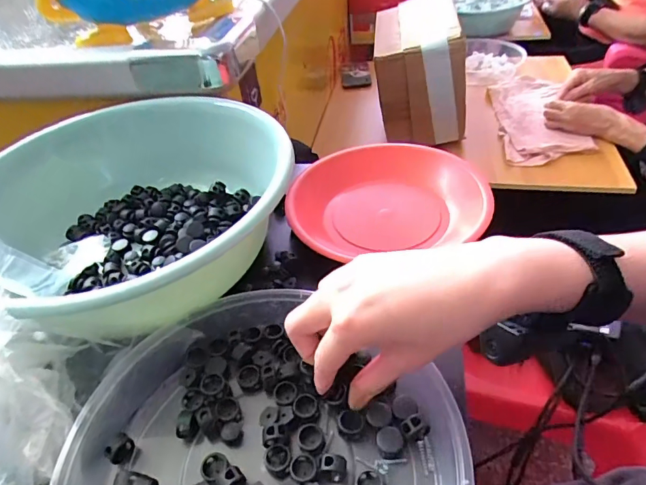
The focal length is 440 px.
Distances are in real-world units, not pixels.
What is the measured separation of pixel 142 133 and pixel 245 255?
0.629 feet

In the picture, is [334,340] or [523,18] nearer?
[334,340]

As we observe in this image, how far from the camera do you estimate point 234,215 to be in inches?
17.19

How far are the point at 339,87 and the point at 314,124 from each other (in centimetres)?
19.7

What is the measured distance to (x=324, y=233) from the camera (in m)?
0.418

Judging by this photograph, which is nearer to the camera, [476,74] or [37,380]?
[37,380]

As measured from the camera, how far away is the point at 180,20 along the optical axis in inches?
25.50

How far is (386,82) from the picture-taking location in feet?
2.885

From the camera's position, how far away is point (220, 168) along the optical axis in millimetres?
497

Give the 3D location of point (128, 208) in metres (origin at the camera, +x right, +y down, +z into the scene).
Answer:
(-0.217, -0.038, 0.479)

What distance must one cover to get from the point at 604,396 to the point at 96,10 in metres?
0.827

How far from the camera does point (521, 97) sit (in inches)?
42.80

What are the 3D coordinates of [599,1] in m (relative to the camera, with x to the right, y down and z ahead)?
(0.924, -0.807, 1.510)

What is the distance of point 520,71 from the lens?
1201mm

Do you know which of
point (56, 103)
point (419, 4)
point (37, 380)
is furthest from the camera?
point (419, 4)

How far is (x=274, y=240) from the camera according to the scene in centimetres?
46.0

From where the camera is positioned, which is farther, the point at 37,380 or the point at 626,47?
the point at 626,47

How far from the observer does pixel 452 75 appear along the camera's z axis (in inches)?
35.05

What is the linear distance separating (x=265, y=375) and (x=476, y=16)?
1.475 meters

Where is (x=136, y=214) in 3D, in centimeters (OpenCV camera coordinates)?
(-20.2, -3.0, 46.7)

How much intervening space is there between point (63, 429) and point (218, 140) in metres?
0.316

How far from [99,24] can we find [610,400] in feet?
2.694

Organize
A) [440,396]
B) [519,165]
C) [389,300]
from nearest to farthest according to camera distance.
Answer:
[389,300] < [440,396] < [519,165]
